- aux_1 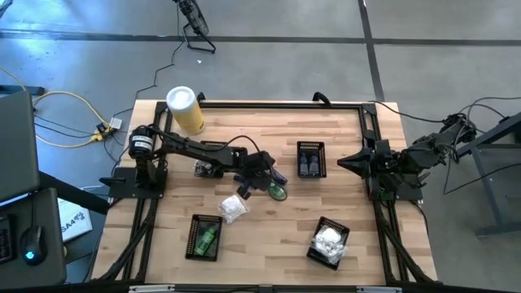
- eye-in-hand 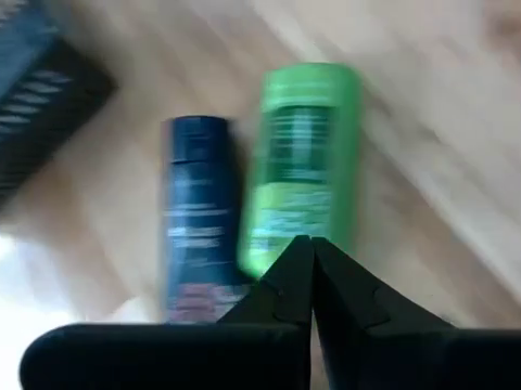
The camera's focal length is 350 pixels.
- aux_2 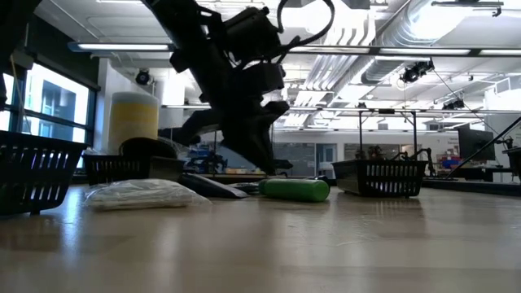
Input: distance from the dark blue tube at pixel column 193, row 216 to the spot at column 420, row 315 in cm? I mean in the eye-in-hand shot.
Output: 9.6 centimetres.
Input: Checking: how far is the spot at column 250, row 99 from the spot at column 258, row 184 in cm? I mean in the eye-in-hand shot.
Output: 5.0 centimetres.
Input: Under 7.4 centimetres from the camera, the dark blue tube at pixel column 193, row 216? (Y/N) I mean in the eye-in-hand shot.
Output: N.
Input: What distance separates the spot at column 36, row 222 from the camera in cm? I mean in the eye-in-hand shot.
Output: 20.0 centimetres.
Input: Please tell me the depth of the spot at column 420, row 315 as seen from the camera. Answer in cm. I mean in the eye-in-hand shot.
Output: 5.9 centimetres.
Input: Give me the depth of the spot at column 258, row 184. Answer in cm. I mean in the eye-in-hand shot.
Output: 13.2 centimetres.
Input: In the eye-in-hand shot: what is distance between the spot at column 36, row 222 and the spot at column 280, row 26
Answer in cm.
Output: 16.7 centimetres.
